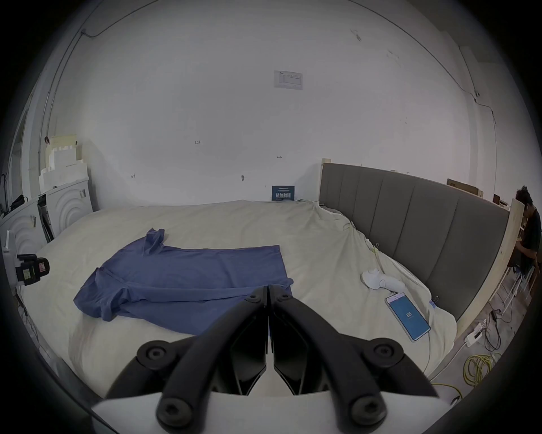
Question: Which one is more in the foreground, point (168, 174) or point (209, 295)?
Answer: point (209, 295)

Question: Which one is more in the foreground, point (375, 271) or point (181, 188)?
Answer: point (375, 271)

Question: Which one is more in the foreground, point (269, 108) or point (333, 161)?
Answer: point (269, 108)

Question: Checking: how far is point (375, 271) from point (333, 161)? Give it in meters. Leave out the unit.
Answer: 1.040

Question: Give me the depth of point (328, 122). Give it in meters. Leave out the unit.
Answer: 1.073

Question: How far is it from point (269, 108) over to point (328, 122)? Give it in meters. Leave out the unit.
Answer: 0.472

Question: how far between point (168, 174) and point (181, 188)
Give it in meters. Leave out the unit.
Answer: 0.158

